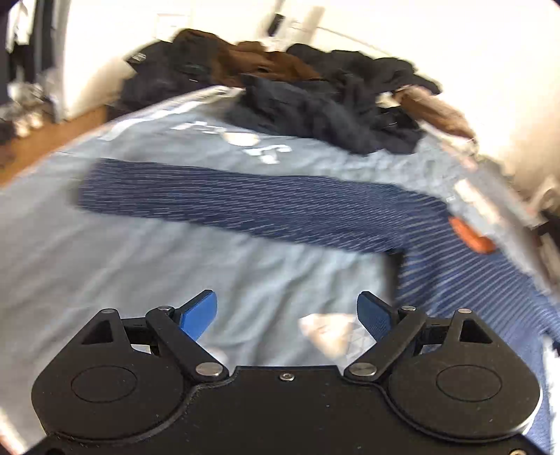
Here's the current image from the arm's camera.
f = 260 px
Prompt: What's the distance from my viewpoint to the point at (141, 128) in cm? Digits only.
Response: 39.6

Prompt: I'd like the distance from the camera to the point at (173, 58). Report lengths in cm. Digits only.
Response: 81.1

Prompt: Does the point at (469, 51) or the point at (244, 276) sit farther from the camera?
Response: point at (469, 51)

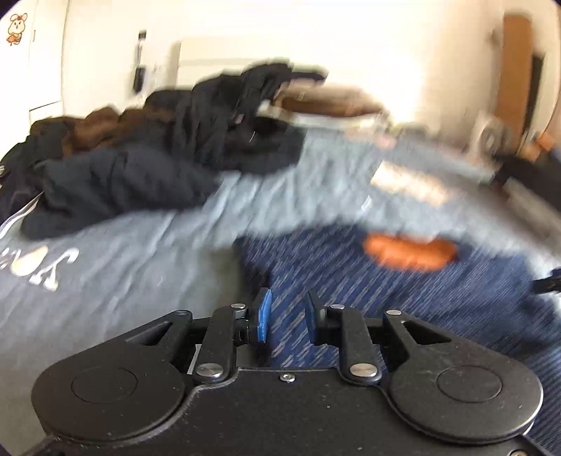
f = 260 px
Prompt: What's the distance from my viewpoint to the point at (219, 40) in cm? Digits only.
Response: 120.1

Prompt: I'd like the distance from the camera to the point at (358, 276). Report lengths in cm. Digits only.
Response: 26.1

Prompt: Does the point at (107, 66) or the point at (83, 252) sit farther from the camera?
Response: point at (107, 66)

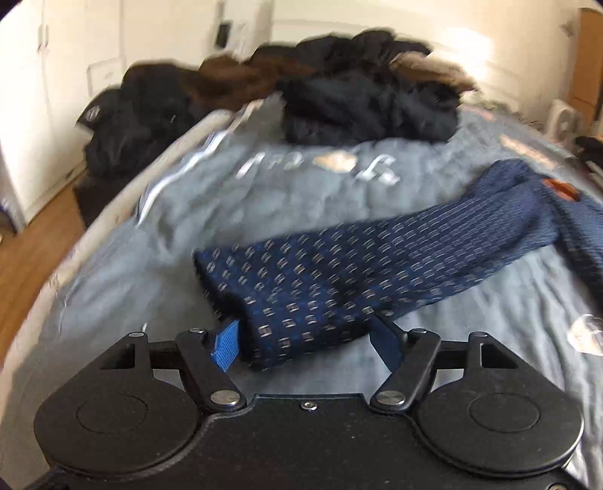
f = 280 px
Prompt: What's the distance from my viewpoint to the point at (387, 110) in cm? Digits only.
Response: 40.2

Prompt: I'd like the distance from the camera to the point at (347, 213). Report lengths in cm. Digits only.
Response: 26.1

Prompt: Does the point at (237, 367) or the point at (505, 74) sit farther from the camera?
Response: point at (505, 74)

